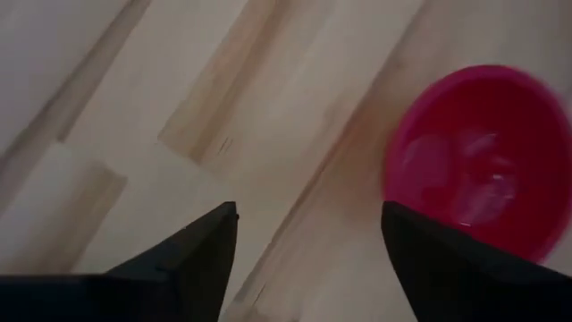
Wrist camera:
Estimate the camera's range to the spot at pixel <281, 156>.
Answer:
~19.0 cm.
What's the spatial distance between the spot at pixel <117, 61> and the spot at pixel <123, 87>?
Answer:
~1.5 cm.
Say the depth of the spot at pixel <210, 285>.
Answer:
~7.7 cm.
Give me the depth of the spot at pixel <117, 61>.
Answer:
~17.0 cm.
Can you estimate how far the spot at pixel <424, 105> is from the spot at pixel <16, 213>?
Answer:
~23.8 cm.
What's the as-the-crow-flies distance from the spot at pixel <281, 156> to the spot at pixel <210, 285>?
Answer:
~12.1 cm.
If I'm looking through this camera, how far away is the spot at pixel <16, 213>?
Answer:
~16.4 cm.
Estimate the camera's range to the spot at pixel <123, 87>.
Answer:
~17.1 cm.
